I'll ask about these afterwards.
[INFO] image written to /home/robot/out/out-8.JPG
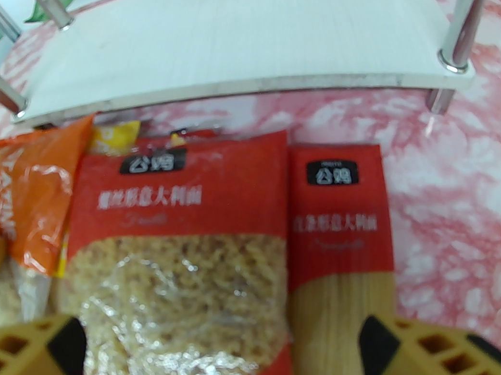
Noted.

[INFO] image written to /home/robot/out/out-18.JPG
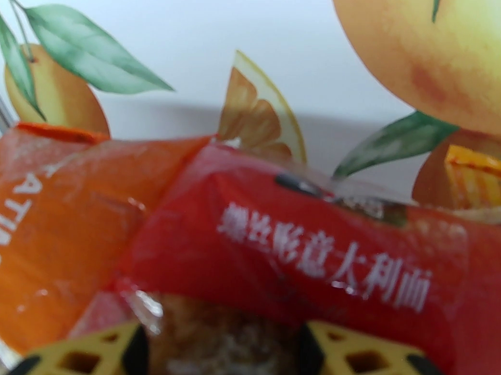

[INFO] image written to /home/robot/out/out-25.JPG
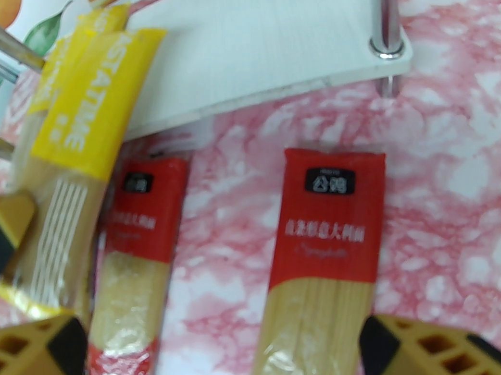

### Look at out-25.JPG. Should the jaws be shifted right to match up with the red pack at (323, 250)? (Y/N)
Y

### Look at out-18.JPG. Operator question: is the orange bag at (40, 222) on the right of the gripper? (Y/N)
N

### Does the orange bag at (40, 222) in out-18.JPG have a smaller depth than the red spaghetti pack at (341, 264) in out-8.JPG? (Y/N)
Y

